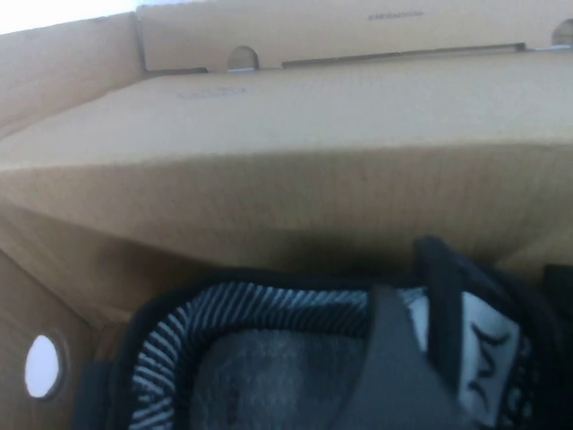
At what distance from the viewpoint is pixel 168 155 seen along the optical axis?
158 mm

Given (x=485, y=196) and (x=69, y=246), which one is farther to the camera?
(x=69, y=246)

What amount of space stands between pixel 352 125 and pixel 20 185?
0.346 feet

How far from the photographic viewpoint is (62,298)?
0.23 metres

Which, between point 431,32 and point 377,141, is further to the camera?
point 431,32

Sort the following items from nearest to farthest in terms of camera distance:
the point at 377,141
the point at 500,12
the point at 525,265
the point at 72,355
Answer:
the point at 377,141
the point at 525,265
the point at 72,355
the point at 500,12

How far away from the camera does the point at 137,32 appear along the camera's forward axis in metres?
0.35

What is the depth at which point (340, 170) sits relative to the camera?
0.15m

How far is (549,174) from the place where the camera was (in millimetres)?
150

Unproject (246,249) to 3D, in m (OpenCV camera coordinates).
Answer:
(-0.011, 0.010, 0.190)

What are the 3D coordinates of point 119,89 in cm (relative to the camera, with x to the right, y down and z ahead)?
(-9.1, -7.6, 31.1)

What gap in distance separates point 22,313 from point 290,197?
121mm

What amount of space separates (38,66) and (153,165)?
0.403 ft

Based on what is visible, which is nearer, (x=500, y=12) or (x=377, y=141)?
(x=377, y=141)

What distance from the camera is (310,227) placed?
177 millimetres

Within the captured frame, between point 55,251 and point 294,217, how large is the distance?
0.306 ft

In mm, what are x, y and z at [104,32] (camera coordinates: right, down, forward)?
(-99, -107, 309)

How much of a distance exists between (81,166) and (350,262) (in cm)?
9.5

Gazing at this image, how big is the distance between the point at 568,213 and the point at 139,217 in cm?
13.4

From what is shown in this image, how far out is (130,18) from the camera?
34.0 cm

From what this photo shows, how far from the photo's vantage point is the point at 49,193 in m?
0.17

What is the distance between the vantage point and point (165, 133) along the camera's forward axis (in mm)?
179

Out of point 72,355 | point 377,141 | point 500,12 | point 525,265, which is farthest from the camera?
point 500,12
